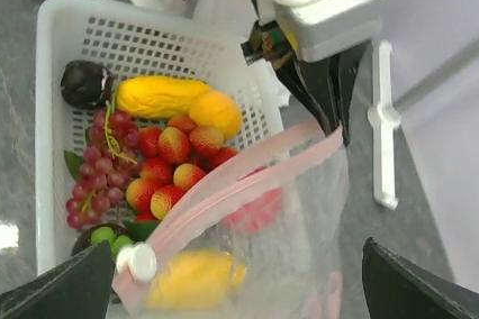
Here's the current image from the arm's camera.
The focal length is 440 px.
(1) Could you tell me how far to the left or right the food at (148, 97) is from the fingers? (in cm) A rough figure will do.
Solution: left: 11 cm
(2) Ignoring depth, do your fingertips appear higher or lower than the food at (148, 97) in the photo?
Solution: lower
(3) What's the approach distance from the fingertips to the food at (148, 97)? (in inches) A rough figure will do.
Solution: 13 in
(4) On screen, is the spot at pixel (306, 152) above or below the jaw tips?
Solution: above
